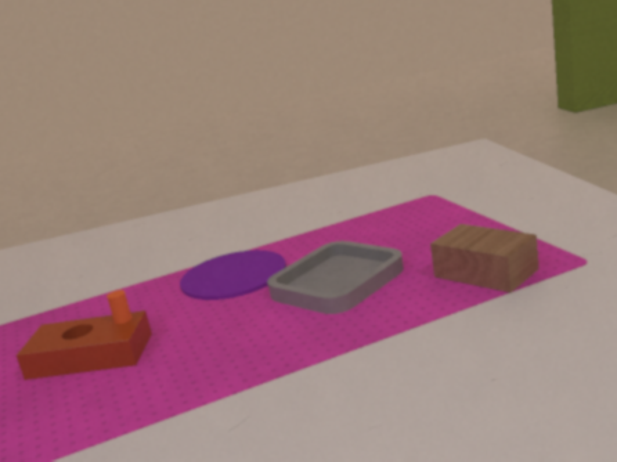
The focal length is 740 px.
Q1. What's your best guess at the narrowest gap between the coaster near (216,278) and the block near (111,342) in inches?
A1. 2.5 inches.

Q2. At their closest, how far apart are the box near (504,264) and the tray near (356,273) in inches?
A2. 1.3 inches.

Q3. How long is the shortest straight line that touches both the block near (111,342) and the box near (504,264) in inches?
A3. 9.5 inches.

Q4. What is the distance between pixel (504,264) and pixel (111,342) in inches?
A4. 12.0 inches.

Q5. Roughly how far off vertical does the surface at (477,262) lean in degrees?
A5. 0°.

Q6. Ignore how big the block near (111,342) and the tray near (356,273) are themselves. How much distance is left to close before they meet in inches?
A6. 4.1 inches.

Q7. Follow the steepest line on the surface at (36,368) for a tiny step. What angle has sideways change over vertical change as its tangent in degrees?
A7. 0°.

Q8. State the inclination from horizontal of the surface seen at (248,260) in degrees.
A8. 0°.

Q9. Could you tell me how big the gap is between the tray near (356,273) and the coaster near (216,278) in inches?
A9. 0.5 inches.

